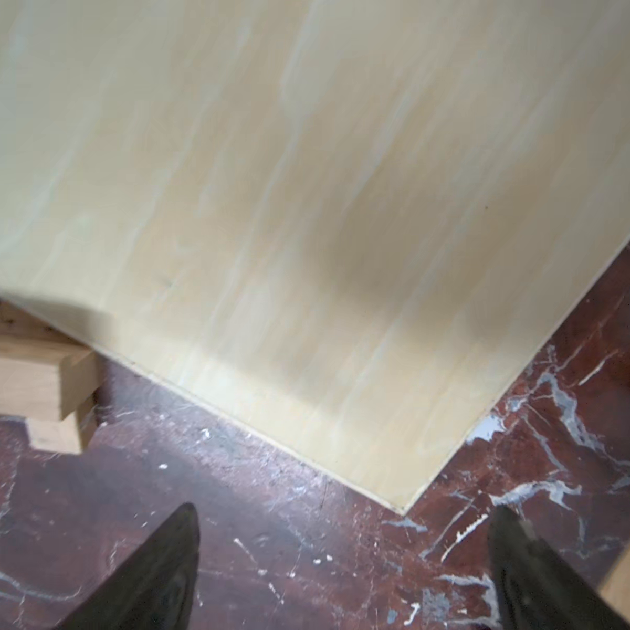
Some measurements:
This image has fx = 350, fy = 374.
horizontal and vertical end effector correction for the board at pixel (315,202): left by 9mm, up by 68mm
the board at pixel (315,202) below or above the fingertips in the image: above
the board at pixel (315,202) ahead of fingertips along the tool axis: 56mm
